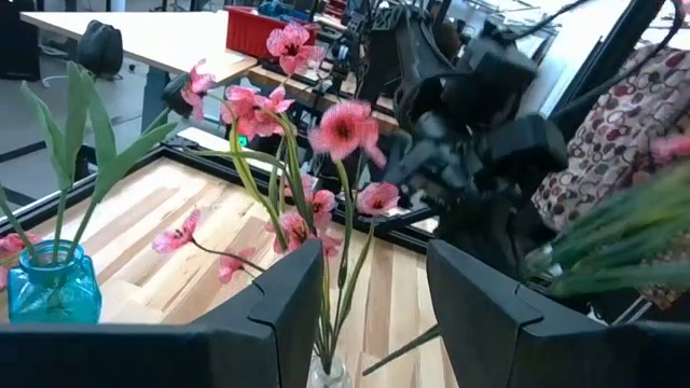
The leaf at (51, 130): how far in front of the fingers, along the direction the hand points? Approximately 8.9 inches.
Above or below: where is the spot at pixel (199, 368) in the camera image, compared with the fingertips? Below.
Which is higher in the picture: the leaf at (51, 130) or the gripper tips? The leaf at (51, 130).
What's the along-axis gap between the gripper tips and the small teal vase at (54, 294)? Approximately 6.9 inches.
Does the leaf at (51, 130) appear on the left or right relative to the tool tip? Left.
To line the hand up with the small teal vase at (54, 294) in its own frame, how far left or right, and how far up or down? 11.2 inches left, 5.6 inches down.
